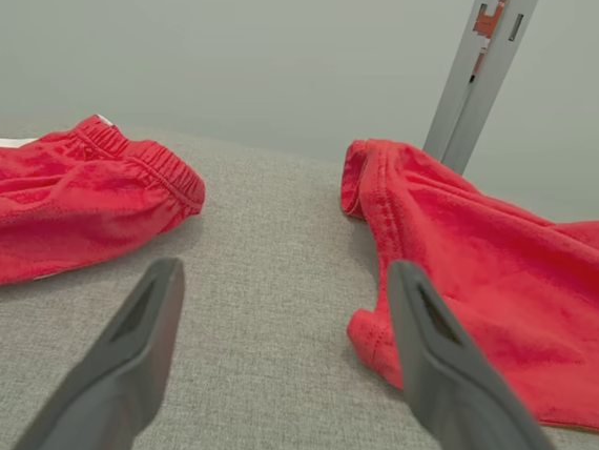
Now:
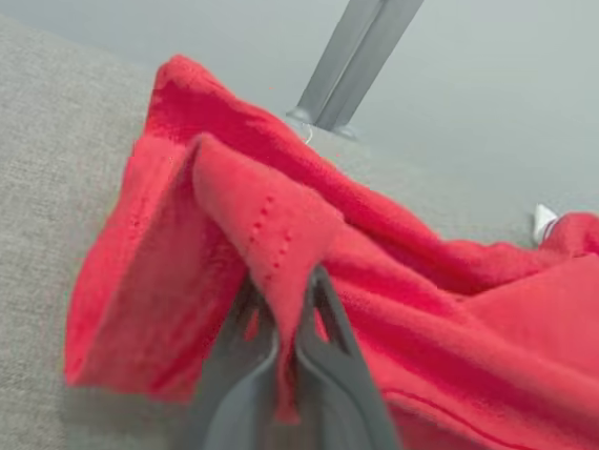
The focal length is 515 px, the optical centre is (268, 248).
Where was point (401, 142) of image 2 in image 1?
[509, 193]
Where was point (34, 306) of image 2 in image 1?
[318, 272]
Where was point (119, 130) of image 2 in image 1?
[322, 192]
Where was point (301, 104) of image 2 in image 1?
hidden
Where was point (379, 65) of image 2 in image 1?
[477, 134]
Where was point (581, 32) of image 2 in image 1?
out of view
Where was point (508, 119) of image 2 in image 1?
out of view
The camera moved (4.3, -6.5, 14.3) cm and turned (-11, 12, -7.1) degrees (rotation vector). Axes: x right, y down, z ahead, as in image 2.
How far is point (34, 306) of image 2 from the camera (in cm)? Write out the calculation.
Match in image 1: (318, 272)
Lens distortion: small
Without the rotation = (318, 272) rotated by (11, -12, 7.1) degrees = (212, 172)
Parallax in x = 212 - 34 = 178 px
Pixels from centre = 212 - 268 = -56 px
Depth = (focal length * move right - pixels from centre * move ahead) / parallax = (515 * 4.3 - (-56) * 14.3) / 178 = (2214.5 - (-800.8)) / 178 = 3015.3 / 178 = 16.9 cm
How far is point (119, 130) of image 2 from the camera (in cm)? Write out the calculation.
Match in image 1: (322, 192)
Lens distortion: small
Without the rotation = (322, 192) rotated by (11, -12, 7.1) degrees = (227, 89)
Parallax in x = 227 - 119 = 108 px
Pixels from centre = 227 - 268 = -41 px
Depth = (focal length * move right - pixels from centre * move ahead) / parallax = (515 * 4.3 - (-41) * 14.3) / 108 = (2214.5 - (-586.3)) / 108 = 2800.8 / 108 = 25.9 cm
